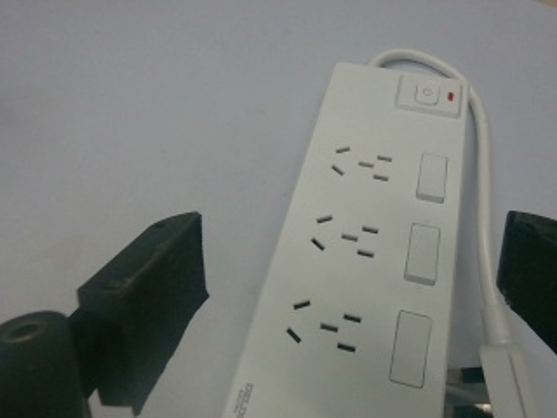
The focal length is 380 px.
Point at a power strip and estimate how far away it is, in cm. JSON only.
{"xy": [345, 352], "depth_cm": 16.0}
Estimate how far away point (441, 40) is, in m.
0.29
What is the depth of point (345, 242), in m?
0.18
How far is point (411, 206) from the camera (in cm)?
19.3
